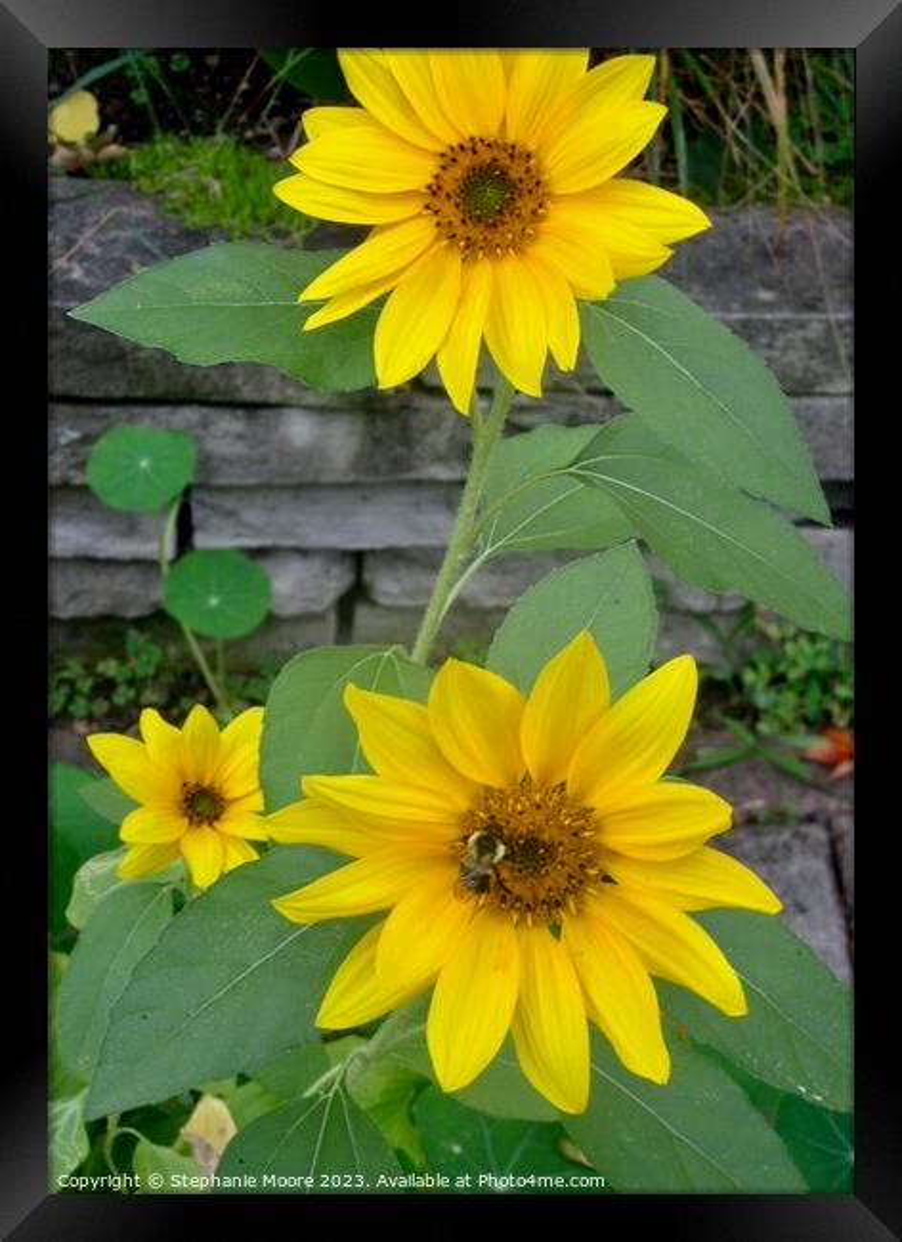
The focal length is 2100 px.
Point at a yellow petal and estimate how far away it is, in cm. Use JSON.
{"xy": [551, 1023], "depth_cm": 52.6}
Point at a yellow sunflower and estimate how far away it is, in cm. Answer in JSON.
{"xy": [526, 866], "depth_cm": 52.2}
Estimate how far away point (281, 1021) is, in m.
0.543
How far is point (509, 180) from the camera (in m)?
0.543
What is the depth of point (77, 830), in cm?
66.2
